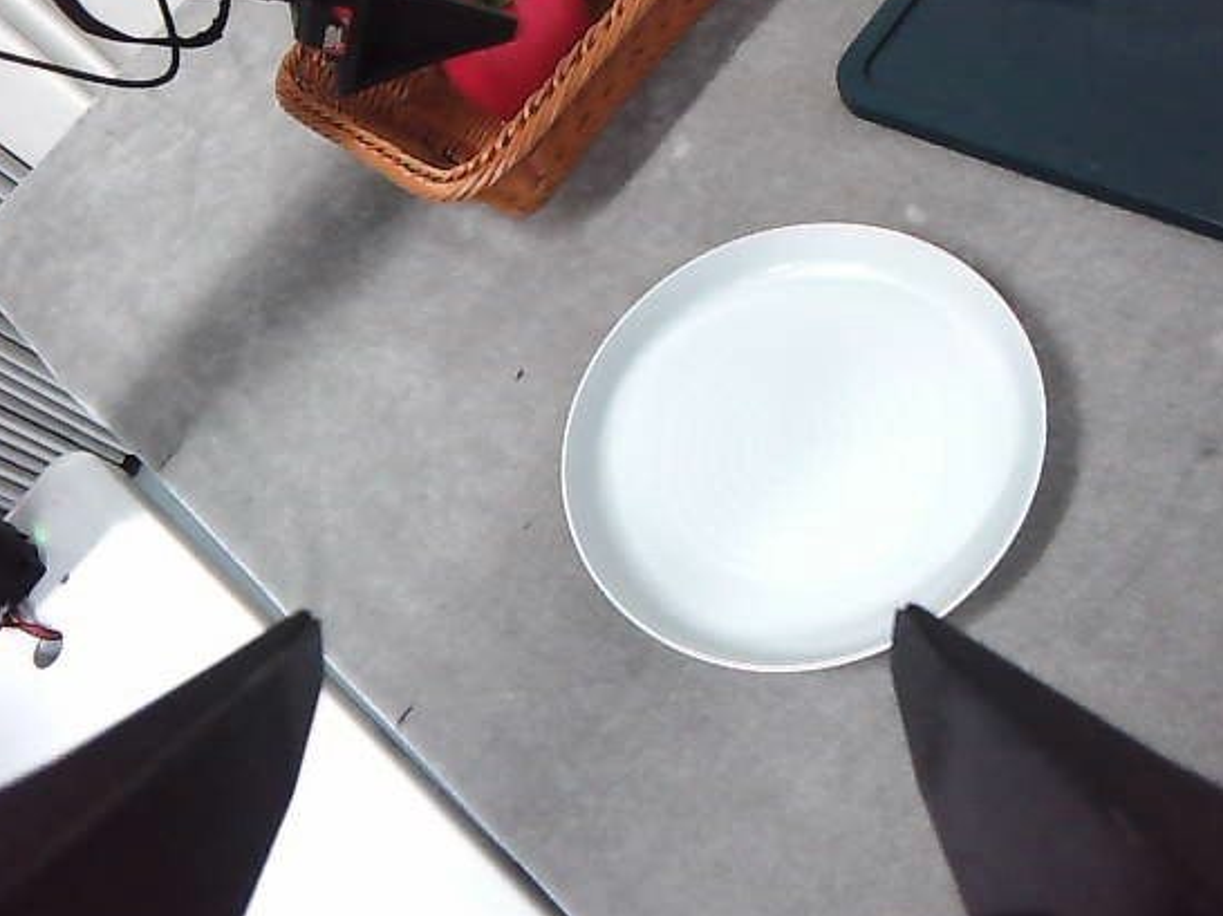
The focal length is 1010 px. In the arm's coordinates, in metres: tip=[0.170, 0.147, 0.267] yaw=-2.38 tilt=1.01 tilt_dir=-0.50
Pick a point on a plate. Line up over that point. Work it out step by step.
Plate: pixel (805, 435)
Going straight down, the gripper lands at: (952, 889)
Offset right in the image ≈ -0.025 m
Offset up in the image ≈ 0.161 m
Image right, in the arm's axes = (cos(yaw), sin(yaw)) = (cos(-2.38), sin(-2.38)) = (-0.724, -0.690)
Image up, in the arm's axes = (-sin(yaw), cos(yaw)) = (0.690, -0.724)
Move = offset right · image right + offset up · image up = -0.025 · (-0.724, -0.690) + 0.161 · (0.690, -0.724) = (0.129, -0.099) m
New position = tip + move = (0.170, 0.147) + (0.129, -0.099) = (0.299, 0.048) m
Distance to move = √(0.129² + (-0.099)²) = 0.163 m
Lined up before the move (within 0.02 m)? 0.163 ≥ 0.02, so no
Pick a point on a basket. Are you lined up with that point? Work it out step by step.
Basket: pixel (527, 148)
Going straight down, the gripper lands at: (952, 889)
Offset right in the image ≈ -0.122 m
Offset up in the image ≈ 0.301 m
Image right, in the arm's axes = (cos(yaw), sin(yaw)) = (cos(-2.38), sin(-2.38)) = (-0.724, -0.690)
Image up, in the arm's axes = (-sin(yaw), cos(yaw)) = (0.690, -0.724)
Move = offset right · image right + offset up · image up = -0.122 · (-0.724, -0.690) + 0.301 · (0.690, -0.724) = (0.296, -0.134) m
New position = tip + move = (0.170, 0.147) + (0.296, -0.134) = (0.466, 0.013) m
Distance to move = √(0.296² + (-0.134)²) = 0.325 m
Lined up (within 0.02 m)? 0.325 ≥ 0.02, so no
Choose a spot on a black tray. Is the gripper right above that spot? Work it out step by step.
Black tray: pixel (1094, 32)
Going straight down, the gripper lands at: (952, 889)
Offset right in the image ≈ 0.116 m
Offset up in the image ≈ 0.316 m
Image right, in the arm's axes = (cos(yaw), sin(yaw)) = (cos(-2.38), sin(-2.38)) = (-0.724, -0.690)
Image up, in the arm's axes = (-sin(yaw), cos(yaw)) = (0.690, -0.724)
Move = offset right · image right + offset up · image up = 0.116 · (-0.724, -0.690) + 0.316 · (0.690, -0.724) = (0.134, -0.309) m
New position = tip + move = (0.170, 0.147) + (0.134, -0.309) = (0.304, -0.162) m
Distance to move = √(0.134² + (-0.309)²) = 0.337 m
Lined up (within 0.02 m)? 0.337 ≥ 0.02, so no
